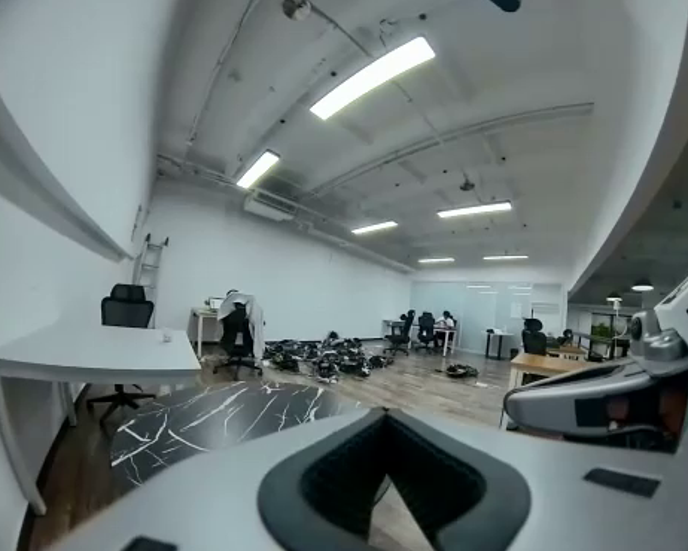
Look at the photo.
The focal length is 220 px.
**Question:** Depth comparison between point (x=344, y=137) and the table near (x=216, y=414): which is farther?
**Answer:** point (x=344, y=137)

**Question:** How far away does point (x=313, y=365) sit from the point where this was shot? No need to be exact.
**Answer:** 11 ft

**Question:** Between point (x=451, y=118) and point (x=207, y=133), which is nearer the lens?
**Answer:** point (x=451, y=118)

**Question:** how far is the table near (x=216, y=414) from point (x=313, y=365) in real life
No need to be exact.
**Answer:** 10 ft

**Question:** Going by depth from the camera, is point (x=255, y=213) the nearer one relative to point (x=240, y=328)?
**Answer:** no

